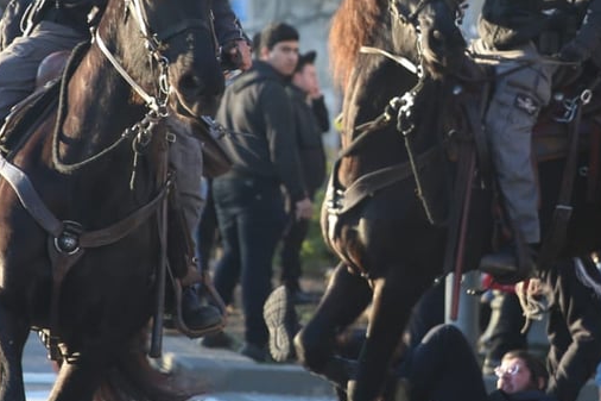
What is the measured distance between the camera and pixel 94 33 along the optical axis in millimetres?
15064

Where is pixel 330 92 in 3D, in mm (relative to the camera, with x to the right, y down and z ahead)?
(523, -1868, 69567)

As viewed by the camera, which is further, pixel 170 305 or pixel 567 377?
pixel 567 377

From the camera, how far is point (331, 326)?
18616mm

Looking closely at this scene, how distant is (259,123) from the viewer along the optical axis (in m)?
28.6

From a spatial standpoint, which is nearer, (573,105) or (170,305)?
(170,305)

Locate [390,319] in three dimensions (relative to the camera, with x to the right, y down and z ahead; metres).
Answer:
(0.40, 0.53, 18.08)

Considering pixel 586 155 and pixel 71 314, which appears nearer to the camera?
pixel 71 314

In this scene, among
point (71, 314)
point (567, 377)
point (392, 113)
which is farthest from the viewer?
point (567, 377)

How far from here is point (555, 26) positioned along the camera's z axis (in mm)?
19391

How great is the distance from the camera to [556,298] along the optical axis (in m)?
23.1

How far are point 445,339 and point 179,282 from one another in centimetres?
335

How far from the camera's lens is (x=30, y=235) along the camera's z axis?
14.8 metres

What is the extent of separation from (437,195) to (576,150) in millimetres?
1195

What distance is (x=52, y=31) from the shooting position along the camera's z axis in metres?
16.2

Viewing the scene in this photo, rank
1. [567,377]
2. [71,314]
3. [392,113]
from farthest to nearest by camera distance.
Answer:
1. [567,377]
2. [392,113]
3. [71,314]

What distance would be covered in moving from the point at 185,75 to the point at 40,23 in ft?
9.40

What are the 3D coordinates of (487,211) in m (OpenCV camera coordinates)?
(0.86, 0.05, 18.55)

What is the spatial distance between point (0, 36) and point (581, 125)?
11.1 feet

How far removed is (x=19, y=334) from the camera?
1490 centimetres

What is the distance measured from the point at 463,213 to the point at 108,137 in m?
3.62

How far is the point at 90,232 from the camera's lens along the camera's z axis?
48.9ft

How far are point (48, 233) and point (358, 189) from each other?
3477 millimetres
